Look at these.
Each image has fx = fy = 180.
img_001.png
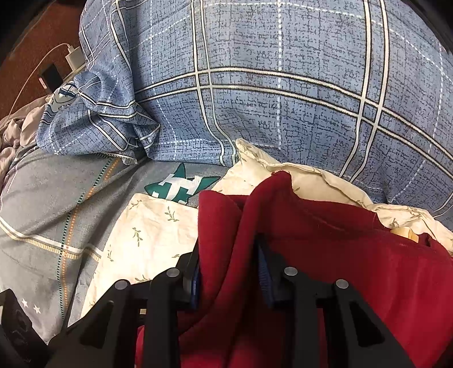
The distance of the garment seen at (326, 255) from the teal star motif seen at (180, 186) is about 174mm.
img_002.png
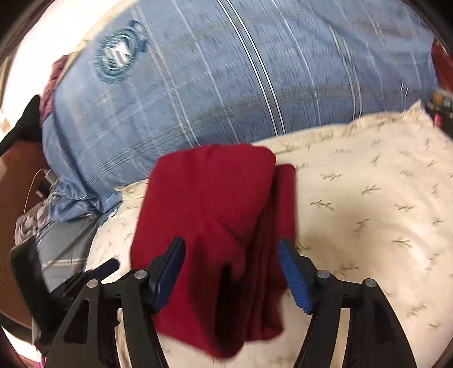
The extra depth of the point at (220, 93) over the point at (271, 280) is 127mm.
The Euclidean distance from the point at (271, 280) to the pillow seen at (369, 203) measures 135mm.
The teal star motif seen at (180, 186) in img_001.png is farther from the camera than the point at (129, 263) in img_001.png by 61mm.
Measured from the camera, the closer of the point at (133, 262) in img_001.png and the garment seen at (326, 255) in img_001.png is the garment seen at (326, 255) in img_001.png.
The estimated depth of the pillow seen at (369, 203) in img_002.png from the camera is 146mm.
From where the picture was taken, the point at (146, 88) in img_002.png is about 278mm away.
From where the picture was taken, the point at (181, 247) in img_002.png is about 104mm away.
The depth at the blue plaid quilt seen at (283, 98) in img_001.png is 122mm.
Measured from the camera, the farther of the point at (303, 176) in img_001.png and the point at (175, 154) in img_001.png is the point at (175, 154) in img_001.png.
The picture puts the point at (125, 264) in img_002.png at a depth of 245mm.
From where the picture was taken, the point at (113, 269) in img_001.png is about 151mm away.
